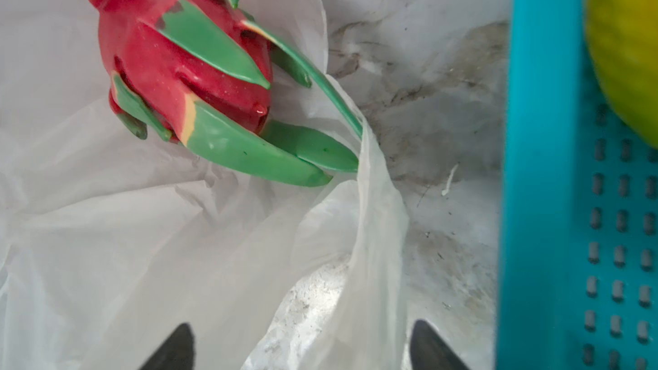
| side offset from the gripper to the banana at pixel column 644, row 36 (m; count right as positive) | 0.13 |
| side offset from the gripper to the red-pink dragon fruit at pixel column 176, row 50 (m; positive means right) | -0.06 |
| vertical aim offset for the banana at pixel column 644, row 36, gripper frame (m; count up as positive) | 0.08 |
| the red-pink dragon fruit at pixel column 176, row 50 forward separation from the gripper tips along the tool axis (m) | 0.10 |
